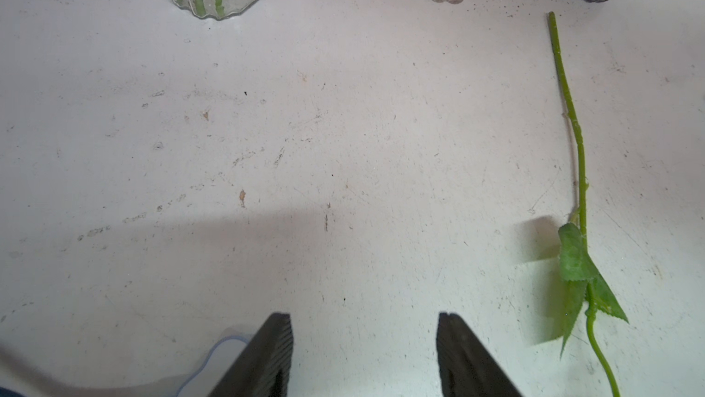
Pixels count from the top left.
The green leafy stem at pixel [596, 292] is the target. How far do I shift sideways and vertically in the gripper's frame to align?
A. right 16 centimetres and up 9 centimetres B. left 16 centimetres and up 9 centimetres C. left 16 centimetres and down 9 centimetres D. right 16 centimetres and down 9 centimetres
D
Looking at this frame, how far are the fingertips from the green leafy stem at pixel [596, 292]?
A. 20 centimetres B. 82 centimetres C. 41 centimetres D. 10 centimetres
A
